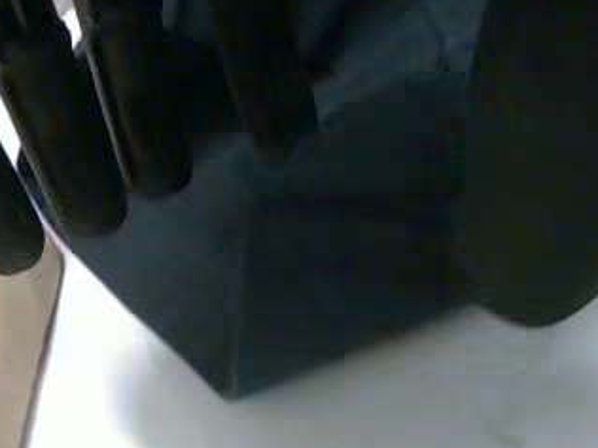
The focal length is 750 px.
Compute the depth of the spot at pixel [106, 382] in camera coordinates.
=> I'd estimate 190 millimeters.
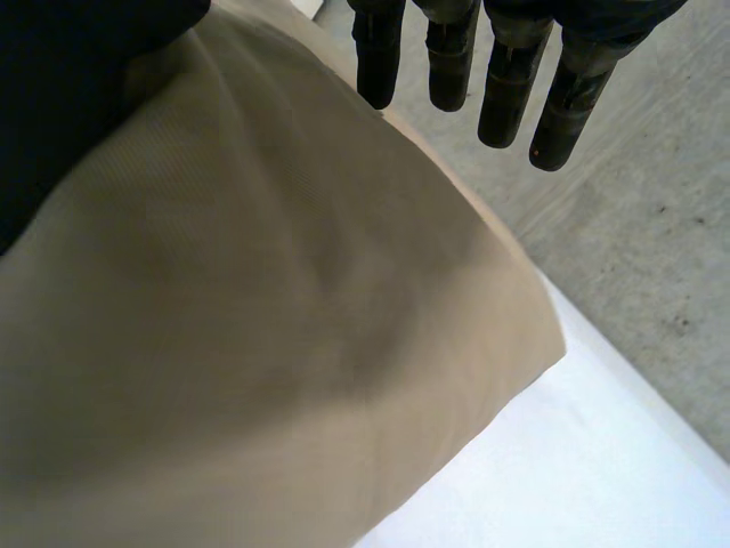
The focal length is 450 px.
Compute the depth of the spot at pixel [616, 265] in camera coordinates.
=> I'd estimate 556 millimeters.
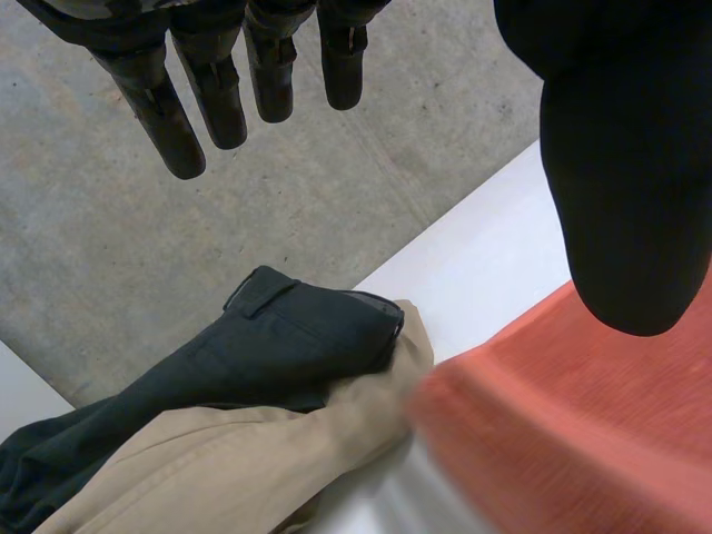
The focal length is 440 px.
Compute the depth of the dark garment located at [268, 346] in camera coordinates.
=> I'd estimate 310 millimeters.
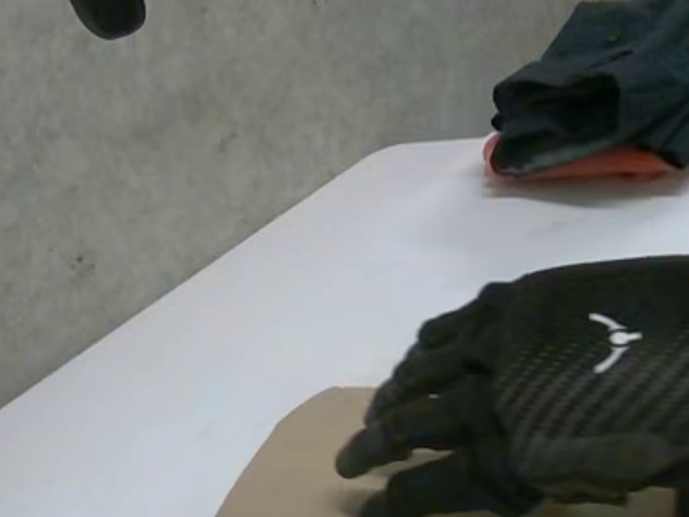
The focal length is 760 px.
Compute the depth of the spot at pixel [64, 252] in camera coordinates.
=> I'd estimate 721 millimeters.
